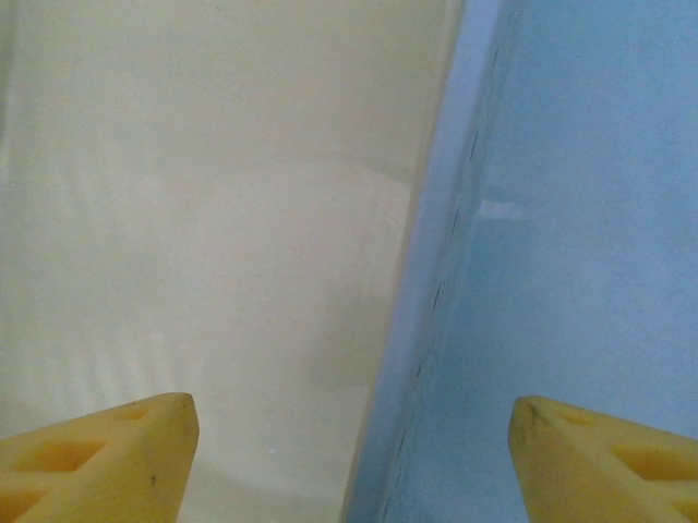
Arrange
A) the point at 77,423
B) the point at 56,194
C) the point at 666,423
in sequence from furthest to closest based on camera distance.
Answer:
the point at 56,194 → the point at 666,423 → the point at 77,423

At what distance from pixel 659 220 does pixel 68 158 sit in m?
0.23

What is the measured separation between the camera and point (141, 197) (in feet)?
0.58

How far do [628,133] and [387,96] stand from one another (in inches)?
3.03

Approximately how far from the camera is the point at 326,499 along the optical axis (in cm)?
16.0

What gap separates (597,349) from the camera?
0.14 m

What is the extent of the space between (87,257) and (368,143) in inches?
5.14

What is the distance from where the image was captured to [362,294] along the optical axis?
154mm

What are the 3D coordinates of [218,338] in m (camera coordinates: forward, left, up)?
(0.169, 0.051, -0.030)

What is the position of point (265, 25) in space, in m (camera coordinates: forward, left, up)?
(0.160, 0.031, 0.089)

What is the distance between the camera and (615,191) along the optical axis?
13.2cm

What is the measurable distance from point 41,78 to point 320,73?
5.06 inches

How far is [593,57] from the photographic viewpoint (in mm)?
131

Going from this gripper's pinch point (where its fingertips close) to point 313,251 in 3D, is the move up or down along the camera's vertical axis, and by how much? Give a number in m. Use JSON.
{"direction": "up", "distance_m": 0.037}

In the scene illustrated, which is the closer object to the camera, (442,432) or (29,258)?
(442,432)

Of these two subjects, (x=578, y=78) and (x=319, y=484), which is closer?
(x=578, y=78)

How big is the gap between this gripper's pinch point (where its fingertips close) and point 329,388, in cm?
6.6

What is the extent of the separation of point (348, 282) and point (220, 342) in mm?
58

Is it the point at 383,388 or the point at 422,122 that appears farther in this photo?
the point at 422,122

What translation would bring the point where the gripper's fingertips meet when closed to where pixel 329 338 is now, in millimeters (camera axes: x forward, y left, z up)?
(64, 8, 5)

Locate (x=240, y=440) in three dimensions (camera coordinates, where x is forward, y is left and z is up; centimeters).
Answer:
(16.9, 4.2, -7.1)

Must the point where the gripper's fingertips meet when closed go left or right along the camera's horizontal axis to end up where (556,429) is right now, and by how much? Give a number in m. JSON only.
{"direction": "right", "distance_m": 0.035}

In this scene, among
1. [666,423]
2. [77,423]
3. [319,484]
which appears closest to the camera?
[77,423]

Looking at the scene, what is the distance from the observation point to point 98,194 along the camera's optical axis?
0.18m

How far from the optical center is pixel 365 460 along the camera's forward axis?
0.08 m

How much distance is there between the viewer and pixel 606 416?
0.258ft

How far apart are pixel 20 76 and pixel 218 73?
0.10 m
